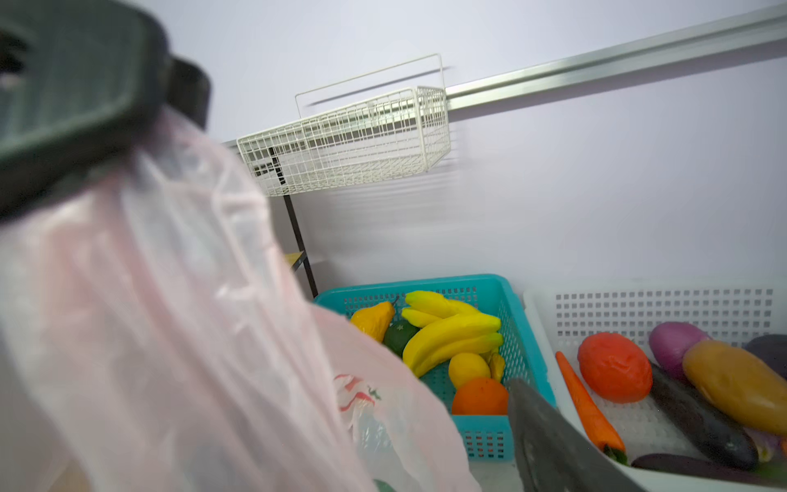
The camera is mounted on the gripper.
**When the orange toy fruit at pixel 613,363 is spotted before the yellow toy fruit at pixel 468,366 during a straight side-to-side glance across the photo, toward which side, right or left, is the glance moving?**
left

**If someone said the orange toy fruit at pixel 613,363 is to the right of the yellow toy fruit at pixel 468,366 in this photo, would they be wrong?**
no

